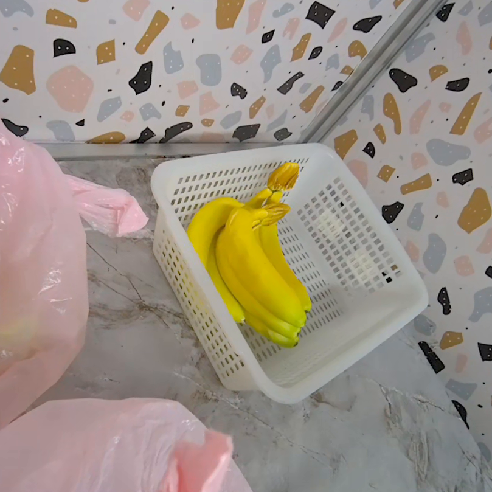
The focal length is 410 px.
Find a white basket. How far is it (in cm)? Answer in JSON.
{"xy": [357, 272], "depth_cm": 60.7}
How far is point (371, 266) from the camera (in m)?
0.59
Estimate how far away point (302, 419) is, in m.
0.50
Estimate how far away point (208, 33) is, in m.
0.50
